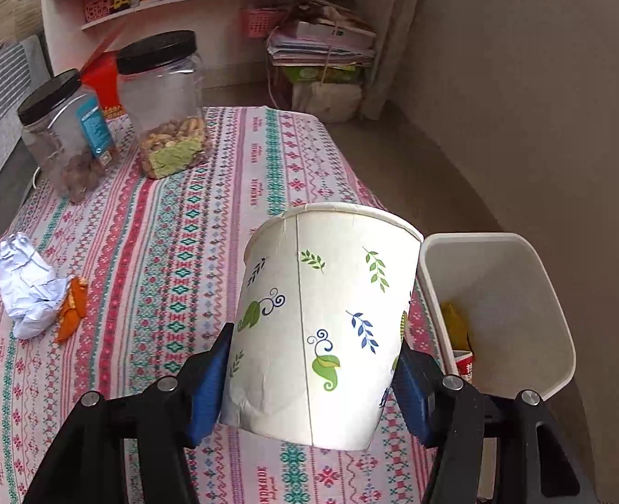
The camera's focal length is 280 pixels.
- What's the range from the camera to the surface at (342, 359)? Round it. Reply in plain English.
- That's 3 in.
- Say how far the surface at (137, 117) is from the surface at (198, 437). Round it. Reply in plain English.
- roughly 12 in
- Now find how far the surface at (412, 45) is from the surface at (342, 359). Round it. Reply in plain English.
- Around 40 in.
